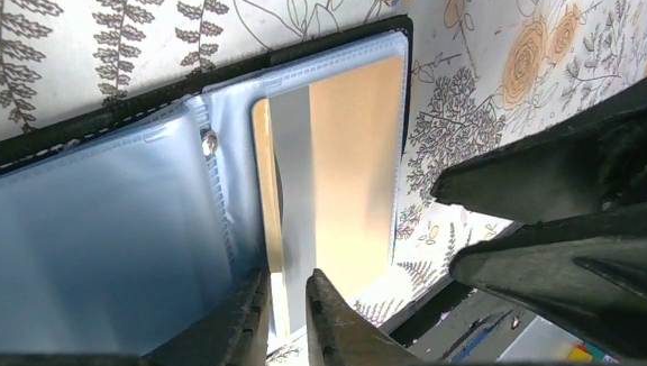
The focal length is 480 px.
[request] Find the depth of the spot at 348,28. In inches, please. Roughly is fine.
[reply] ~6 in.
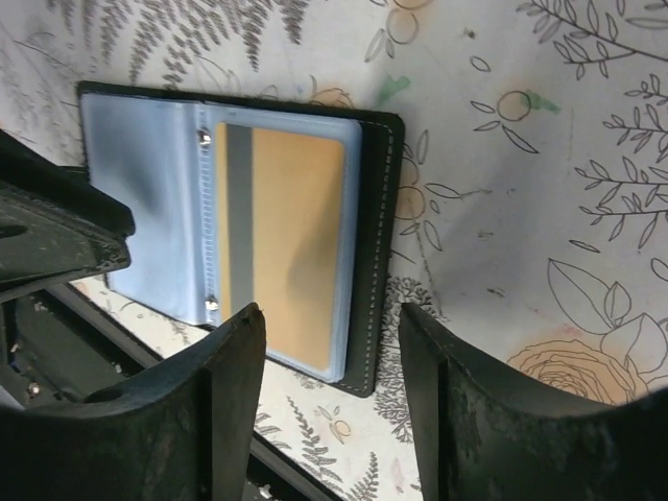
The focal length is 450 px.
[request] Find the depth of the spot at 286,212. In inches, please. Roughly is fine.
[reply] ~6 in.
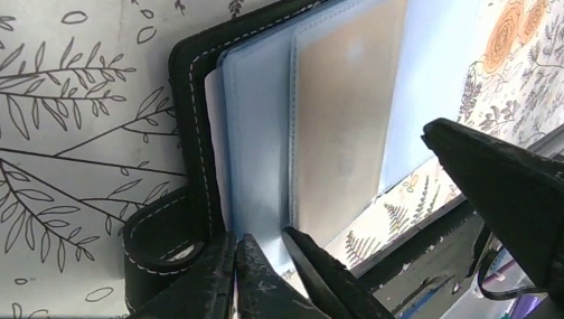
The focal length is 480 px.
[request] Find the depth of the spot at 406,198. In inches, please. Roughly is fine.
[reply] ~10 in.
